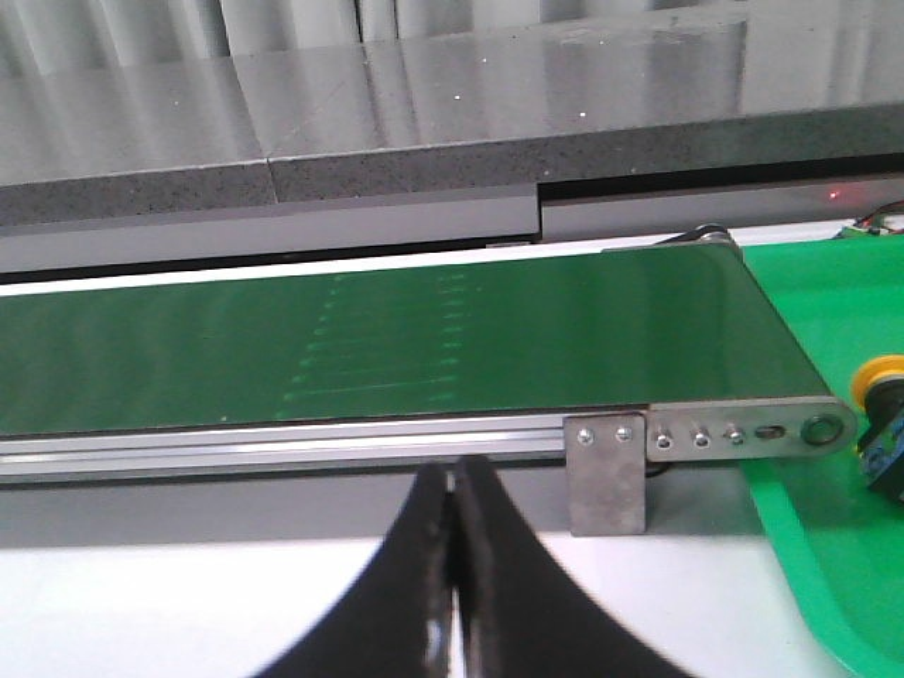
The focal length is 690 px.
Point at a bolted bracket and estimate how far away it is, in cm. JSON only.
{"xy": [603, 444], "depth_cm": 29.8}
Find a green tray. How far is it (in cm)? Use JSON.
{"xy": [836, 536], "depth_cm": 30.5}
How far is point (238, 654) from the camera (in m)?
0.292
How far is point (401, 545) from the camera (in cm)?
8.5
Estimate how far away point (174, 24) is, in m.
1.188
